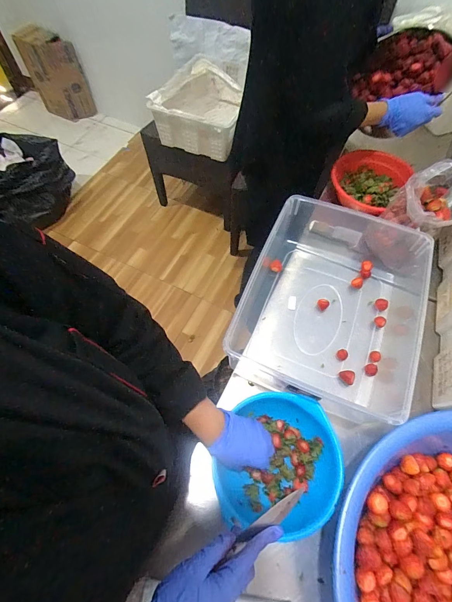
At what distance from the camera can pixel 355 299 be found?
66.0 centimetres

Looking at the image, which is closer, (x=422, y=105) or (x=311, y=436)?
(x=311, y=436)

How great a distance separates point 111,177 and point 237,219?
2.715ft

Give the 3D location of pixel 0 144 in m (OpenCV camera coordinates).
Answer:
(-1.093, -0.760, 1.514)

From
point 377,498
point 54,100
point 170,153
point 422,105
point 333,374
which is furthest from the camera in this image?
point 54,100

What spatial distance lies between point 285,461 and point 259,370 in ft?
0.499

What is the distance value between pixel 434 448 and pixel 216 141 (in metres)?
1.184

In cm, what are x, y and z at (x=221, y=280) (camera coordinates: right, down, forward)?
(-2.0, -10.1, 154.4)

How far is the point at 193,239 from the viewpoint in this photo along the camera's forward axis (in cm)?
166.2

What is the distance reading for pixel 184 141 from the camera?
1.256m

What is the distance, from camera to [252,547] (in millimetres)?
346

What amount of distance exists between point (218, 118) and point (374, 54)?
0.796 metres

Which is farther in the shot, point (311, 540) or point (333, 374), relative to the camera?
point (333, 374)

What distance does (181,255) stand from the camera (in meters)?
1.623

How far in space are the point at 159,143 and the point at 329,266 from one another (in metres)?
1.032

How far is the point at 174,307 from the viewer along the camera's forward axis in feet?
4.848

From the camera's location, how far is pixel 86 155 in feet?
6.450

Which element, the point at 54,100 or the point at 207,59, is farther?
the point at 54,100

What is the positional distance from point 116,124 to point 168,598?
91.48 inches

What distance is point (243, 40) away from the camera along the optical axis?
52.41 inches

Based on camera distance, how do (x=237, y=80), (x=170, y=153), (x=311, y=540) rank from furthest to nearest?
(x=237, y=80), (x=170, y=153), (x=311, y=540)

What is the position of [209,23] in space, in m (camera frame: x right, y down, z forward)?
(-0.069, -1.145, 1.286)

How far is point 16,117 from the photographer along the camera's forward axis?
211.2 centimetres
